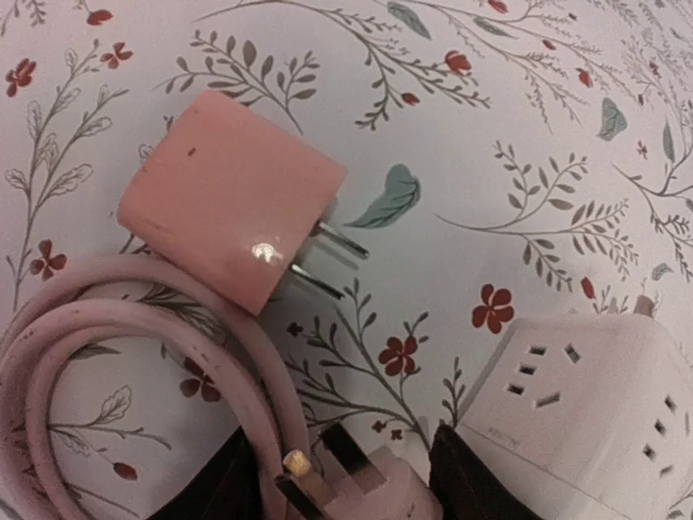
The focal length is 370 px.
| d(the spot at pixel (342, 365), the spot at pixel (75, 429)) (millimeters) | 88 |
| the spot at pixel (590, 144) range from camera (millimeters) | 135 |
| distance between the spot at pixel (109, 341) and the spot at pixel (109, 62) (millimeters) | 96 |
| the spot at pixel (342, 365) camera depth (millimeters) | 104 |
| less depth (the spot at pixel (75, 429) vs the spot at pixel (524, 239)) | spot at pixel (75, 429) |
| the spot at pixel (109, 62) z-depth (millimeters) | 102 |
